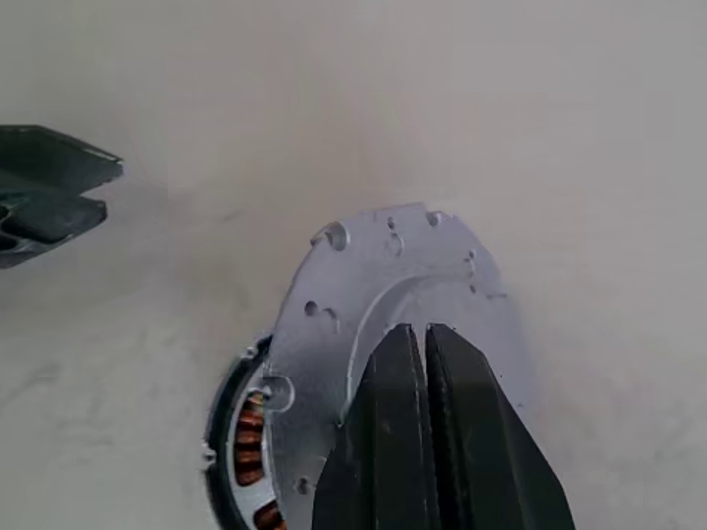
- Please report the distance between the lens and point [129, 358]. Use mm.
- 204 millimeters
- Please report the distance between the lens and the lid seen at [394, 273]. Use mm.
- 122 millimeters
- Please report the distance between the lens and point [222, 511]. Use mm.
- 179 millimeters
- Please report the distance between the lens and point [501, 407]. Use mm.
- 75 millimeters
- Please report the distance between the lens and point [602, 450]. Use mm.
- 183 millimeters
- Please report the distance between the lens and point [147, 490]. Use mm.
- 181 millimeters
